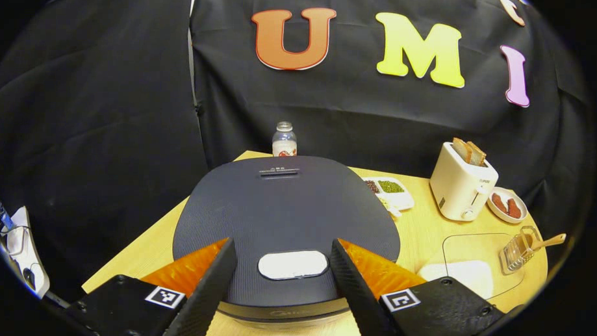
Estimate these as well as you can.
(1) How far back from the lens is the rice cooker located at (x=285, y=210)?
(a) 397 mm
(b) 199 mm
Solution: (b)
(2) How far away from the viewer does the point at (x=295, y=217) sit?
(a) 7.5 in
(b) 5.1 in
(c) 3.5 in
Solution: (a)
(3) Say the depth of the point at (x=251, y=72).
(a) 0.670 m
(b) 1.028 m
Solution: (a)
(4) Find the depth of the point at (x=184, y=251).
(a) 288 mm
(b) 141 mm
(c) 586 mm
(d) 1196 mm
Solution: (b)
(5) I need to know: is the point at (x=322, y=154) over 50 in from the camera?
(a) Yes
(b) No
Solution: (b)
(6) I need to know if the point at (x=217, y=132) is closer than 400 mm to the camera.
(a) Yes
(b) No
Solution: (b)
